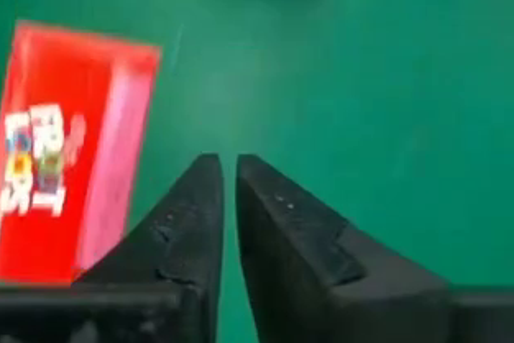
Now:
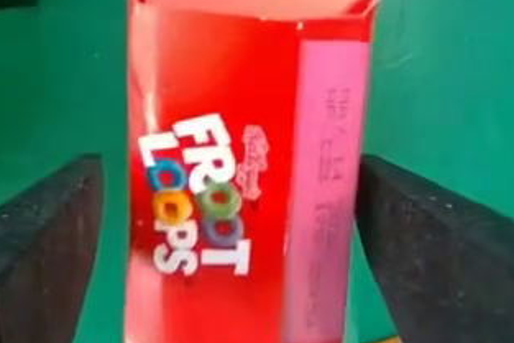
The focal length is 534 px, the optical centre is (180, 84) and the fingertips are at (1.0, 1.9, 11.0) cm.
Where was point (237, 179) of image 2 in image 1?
[64, 149]
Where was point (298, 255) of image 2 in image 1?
[94, 203]
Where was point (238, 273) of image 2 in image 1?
[54, 215]
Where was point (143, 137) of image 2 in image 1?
[9, 115]
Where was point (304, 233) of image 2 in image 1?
[99, 189]
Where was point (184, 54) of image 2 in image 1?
[44, 66]
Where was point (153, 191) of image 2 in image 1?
[8, 153]
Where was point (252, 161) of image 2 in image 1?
[74, 138]
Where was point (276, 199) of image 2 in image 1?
[85, 165]
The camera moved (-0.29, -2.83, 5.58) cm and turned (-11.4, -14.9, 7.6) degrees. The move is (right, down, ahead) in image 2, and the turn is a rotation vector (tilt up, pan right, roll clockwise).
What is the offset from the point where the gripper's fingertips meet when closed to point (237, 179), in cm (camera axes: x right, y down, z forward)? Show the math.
In image 1: (64, 149)
Lens distortion: small
With the camera's turn undone = (64, 149) rotated by (11.4, 14.9, -7.6) degrees = (207, 47)
Parallax in y = 47 − 179 = -132 px
Pixels from centre = 47 − 84 = -37 px
Depth = (focal length × move down − pixels from centre × move ahead) ÷ parallax = (534 × (-2.83) − (-37) × 5.58) ÷ (-132) = (-1511.22 − (-206.46)) ÷ (-132) = -1304.76 ÷ (-132) = 9.9 cm
Right of the camera = (x − centre x) × depth ÷ focal length = (237 − 180) × 9.9 ÷ 534 = 1.1 cm
Down from the camera = (y − centre y) × depth ÷ focal length = (179 − 84) × 9.9 ÷ 534 = 1.8 cm
Offset = (right, down, depth) − fingertips = (1.1, 1.8, 9.9) − (1.0, 1.9, 11.0) = (0.1, -0.1, -1.1) cm
Between the fingers? yes
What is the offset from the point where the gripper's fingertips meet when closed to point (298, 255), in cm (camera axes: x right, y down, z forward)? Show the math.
In image 1: (94, 203)
Lens distortion: small
With the camera's turn undone = (94, 203) rotated by (11.4, 14.9, -7.6) degrees = (243, 95)
Parallax in y = 95 − 255 = -160 px
Pixels from centre = 95 − 84 = 11 px
Depth = (focal length × move down − pixels from centre × move ahead) ÷ parallax = (534 × (-2.83) − 11 × 5.58) ÷ (-160) = (-1511.22 − 61.38) ÷ (-160) = -1572.6 ÷ (-160) = 9.8 cm
Right of the camera = (x − centre x) × depth ÷ focal length = (298 − 180) × 9.8 ÷ 534 = 2.2 cm
Down from the camera = (y − centre y) × depth ÷ focal length = (255 − 84) × 9.8 ÷ 534 = 3.1 cm
Offset = (right, down, depth) − fingertips = (2.2, 3.1, 9.8) − (1.0, 1.9, 11.0) = (1.2, 1.2, -1.2) cm
Between the fingers? yes
